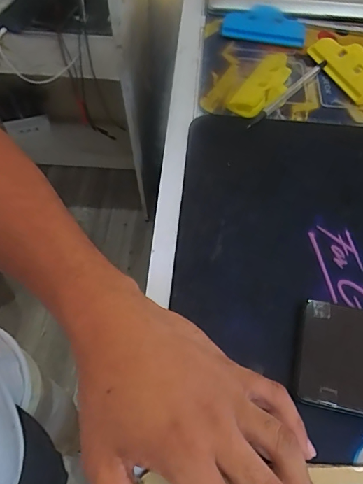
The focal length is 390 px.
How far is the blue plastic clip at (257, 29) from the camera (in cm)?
47.0
